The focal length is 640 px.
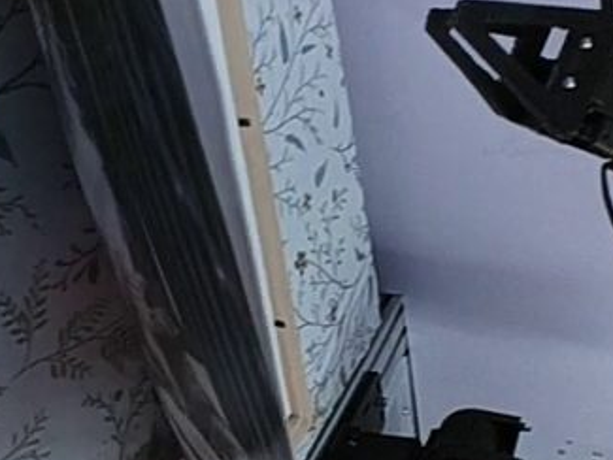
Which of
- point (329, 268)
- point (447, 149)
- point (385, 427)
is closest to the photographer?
point (329, 268)

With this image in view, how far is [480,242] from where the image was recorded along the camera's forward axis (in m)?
0.623

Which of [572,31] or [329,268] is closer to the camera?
[572,31]

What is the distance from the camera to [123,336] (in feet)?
0.954

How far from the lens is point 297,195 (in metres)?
0.463

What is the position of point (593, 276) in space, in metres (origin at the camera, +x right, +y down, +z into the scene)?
(0.283, 0.048, 0.594)

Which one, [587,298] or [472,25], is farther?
[587,298]

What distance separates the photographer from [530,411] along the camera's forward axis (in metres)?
0.687

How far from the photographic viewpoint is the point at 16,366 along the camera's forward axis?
0.756ft

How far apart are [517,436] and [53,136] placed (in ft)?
1.344

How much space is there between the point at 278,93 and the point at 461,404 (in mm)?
457

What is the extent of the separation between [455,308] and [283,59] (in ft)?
1.143

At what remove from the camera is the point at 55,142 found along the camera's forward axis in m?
0.250

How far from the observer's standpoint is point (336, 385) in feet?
1.756

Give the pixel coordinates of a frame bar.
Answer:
(244, 102)

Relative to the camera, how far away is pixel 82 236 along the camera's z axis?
26.5 centimetres

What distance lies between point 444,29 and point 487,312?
1.229ft

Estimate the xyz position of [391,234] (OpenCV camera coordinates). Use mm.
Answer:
(86, 5, 652)
